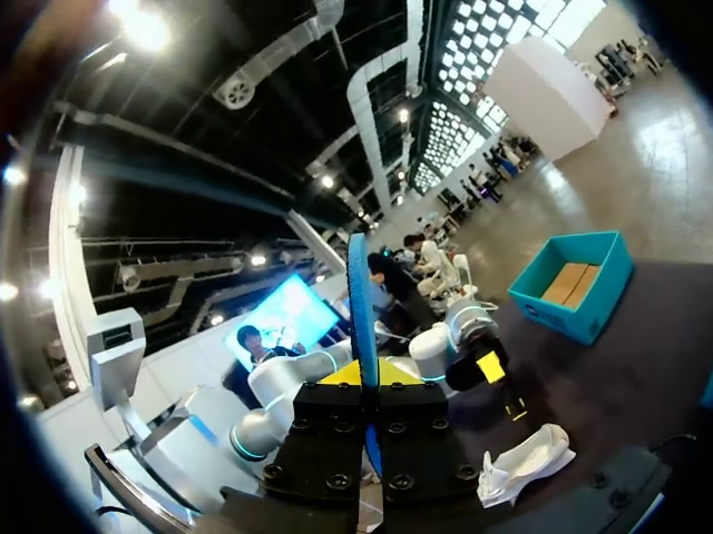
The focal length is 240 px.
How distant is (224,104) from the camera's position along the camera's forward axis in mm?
2549

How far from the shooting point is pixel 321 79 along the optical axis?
137.98 inches

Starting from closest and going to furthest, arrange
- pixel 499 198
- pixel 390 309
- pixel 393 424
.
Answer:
1. pixel 393 424
2. pixel 390 309
3. pixel 499 198

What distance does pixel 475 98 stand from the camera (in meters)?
5.140

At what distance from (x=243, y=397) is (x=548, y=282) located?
3241mm

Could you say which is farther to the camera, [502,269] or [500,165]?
[500,165]

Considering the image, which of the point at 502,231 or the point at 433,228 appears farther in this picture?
the point at 433,228

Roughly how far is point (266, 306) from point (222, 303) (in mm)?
4314

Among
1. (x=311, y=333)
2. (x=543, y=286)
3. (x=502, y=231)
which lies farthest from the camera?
(x=502, y=231)

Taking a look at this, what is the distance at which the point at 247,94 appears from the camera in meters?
2.713

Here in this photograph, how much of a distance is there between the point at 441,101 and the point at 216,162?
22.952ft

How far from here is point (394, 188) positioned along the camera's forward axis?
7577 millimetres

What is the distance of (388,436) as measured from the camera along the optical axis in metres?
0.065

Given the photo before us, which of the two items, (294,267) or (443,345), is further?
(294,267)

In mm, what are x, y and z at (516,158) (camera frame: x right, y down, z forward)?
(4505, -3605, 5685)

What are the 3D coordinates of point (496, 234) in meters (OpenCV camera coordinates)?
(2.556, -0.814, 4.318)

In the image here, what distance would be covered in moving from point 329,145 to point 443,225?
4.198 m

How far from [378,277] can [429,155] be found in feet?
22.170

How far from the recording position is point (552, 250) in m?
0.714

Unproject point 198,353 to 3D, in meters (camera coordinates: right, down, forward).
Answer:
(-2.456, 1.130, 2.519)

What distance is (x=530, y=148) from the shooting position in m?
5.184

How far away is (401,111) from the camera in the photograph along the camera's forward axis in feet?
19.637

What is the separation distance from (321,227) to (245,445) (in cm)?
730.5
